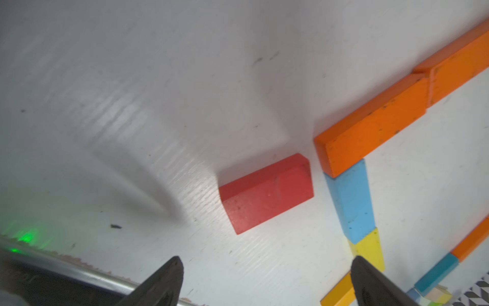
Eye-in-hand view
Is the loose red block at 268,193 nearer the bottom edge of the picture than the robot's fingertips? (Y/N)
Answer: N
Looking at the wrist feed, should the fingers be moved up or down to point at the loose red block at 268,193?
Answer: Up
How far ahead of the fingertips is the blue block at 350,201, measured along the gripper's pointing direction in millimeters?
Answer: 52 millimeters
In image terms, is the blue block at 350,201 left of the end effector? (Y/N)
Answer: N
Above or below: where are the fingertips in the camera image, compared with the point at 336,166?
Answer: Below
